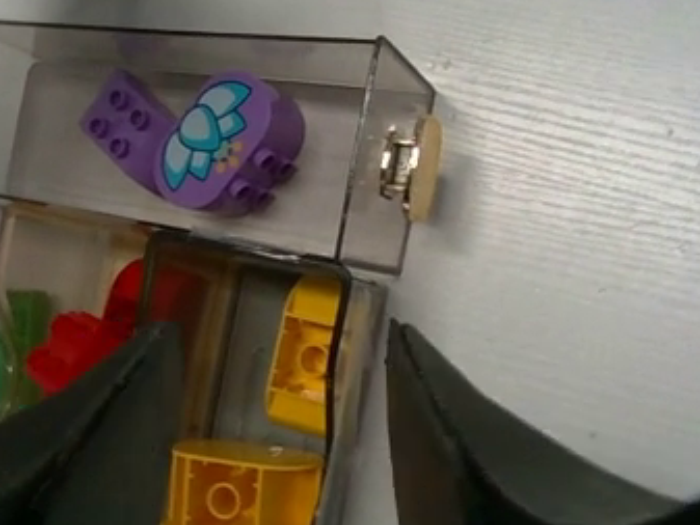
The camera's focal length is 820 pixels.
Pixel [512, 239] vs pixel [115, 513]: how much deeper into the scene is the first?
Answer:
215 millimetres.
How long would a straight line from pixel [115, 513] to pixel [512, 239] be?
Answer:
That's roughly 238 millimetres.
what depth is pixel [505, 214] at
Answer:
Around 321 millimetres.
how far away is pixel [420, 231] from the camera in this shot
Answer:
The depth is 333 millimetres.
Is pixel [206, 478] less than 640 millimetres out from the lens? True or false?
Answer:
True.
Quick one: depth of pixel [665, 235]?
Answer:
It's roughly 298 millimetres from the lens.
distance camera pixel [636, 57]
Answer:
Somewhere near 307 millimetres.
